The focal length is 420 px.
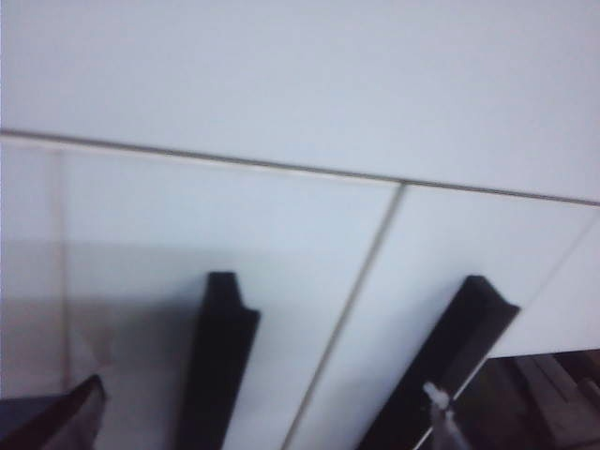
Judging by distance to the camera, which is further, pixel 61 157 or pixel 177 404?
pixel 177 404

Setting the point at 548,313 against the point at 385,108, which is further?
the point at 548,313

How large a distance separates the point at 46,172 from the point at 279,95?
4.6 centimetres

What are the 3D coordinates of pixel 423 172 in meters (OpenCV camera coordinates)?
(0.029, -0.013, 0.107)

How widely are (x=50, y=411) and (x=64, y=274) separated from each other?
28 mm

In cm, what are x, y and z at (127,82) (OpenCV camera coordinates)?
(-3.2, -2.5, 7.5)

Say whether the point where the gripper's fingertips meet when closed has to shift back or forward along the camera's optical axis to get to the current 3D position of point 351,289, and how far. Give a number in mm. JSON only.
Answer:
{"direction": "forward", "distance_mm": 29}

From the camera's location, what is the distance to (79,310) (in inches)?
3.92

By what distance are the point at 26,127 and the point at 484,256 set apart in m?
0.123

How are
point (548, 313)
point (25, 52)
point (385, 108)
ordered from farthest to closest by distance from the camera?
1. point (548, 313)
2. point (385, 108)
3. point (25, 52)

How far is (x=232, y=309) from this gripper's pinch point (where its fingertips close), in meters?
0.021

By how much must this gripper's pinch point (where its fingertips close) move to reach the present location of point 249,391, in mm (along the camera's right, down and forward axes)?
(-10, 16, 44)

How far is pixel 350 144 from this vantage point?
96 mm

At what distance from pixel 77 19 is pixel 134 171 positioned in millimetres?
28

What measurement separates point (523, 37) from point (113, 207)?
94 millimetres

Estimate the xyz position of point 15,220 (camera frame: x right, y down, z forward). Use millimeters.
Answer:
(-57, -1, 83)

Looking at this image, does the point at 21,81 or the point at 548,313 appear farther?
the point at 548,313

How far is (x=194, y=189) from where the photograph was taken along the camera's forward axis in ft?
0.297

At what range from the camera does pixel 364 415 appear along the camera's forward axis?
0.568ft

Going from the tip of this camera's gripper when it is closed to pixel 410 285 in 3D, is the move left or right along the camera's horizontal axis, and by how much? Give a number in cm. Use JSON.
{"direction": "right", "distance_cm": 4.1}

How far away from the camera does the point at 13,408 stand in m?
0.112

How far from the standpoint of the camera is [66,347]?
0.345 feet

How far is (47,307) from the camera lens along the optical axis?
3.81 inches

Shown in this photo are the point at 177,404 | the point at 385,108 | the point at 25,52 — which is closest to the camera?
the point at 25,52

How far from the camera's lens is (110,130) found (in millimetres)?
79

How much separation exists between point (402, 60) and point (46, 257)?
8.5cm

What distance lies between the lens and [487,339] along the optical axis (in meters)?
0.130
